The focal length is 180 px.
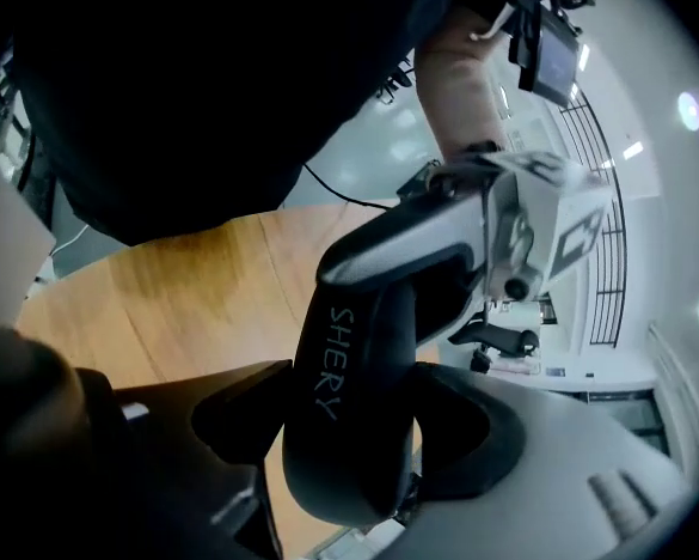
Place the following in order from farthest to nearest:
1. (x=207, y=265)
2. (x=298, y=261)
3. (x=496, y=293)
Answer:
(x=298, y=261)
(x=207, y=265)
(x=496, y=293)

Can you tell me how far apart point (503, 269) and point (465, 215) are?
62 mm

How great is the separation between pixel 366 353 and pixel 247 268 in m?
0.27

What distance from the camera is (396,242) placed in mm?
79

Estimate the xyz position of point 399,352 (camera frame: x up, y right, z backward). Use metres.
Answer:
(-0.041, 0.028, -0.096)

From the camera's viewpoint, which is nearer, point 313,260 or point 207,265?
point 207,265

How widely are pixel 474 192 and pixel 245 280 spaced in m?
0.32

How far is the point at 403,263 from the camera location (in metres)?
0.08

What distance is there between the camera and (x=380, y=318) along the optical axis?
0.10 m

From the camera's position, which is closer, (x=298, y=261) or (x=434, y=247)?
(x=434, y=247)

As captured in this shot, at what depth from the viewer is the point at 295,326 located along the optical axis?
1.099 ft

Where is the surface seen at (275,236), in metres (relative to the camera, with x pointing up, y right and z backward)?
(0.080, -0.138, -0.319)

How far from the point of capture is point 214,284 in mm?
245

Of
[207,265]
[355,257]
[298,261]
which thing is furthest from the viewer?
[298,261]

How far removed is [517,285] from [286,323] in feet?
1.10

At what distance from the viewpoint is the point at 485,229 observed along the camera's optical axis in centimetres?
9.0

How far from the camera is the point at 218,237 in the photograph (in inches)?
9.83

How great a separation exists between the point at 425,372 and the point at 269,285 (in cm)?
28.9

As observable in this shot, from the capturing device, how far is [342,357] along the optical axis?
91 mm

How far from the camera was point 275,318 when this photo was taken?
0.31 m

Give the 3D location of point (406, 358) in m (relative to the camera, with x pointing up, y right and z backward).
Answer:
(-0.045, 0.033, -0.097)

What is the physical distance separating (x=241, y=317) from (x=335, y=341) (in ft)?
0.80
